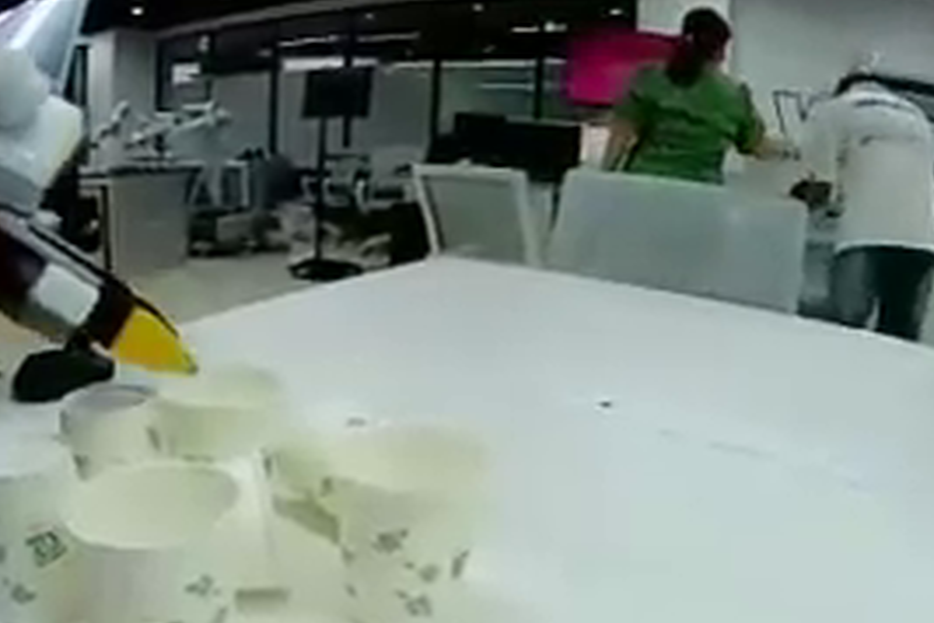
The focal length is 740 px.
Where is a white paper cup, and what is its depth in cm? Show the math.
Position in the image: (404, 502)
Endpoints: (337, 530), (477, 530)
Size in pixels = 477 - 337 = 140 px
Physical size: about 6.1 cm
Distance from the camera = focal length * physical size / size in pixels = 740 * 6.1 / 140 = 32.2 cm
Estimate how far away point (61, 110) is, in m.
0.340
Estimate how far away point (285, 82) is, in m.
5.058
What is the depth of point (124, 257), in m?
4.757
